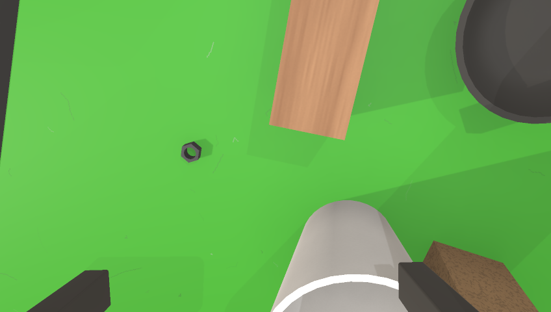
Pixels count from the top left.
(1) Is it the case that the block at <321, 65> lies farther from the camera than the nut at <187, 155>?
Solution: no
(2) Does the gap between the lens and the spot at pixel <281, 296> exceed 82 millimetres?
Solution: yes
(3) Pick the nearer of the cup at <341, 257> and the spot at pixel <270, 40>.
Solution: The cup at <341, 257> is nearer.
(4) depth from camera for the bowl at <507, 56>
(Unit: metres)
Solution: 0.184 metres or so.
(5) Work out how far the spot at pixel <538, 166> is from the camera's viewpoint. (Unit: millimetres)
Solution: 202 millimetres or so.
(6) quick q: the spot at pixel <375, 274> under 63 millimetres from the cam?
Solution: no
